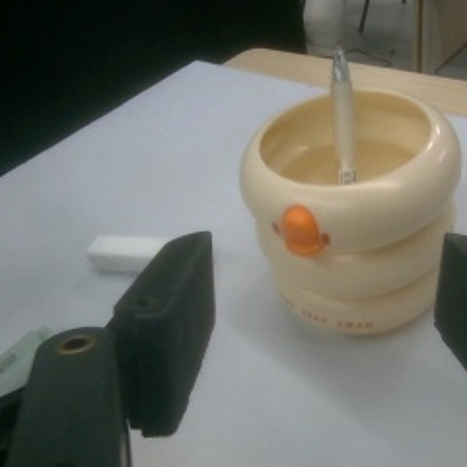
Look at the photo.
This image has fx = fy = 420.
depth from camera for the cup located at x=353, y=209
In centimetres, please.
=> The depth is 16.4 centimetres.
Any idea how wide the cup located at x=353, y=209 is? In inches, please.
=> About 4.0 inches across.
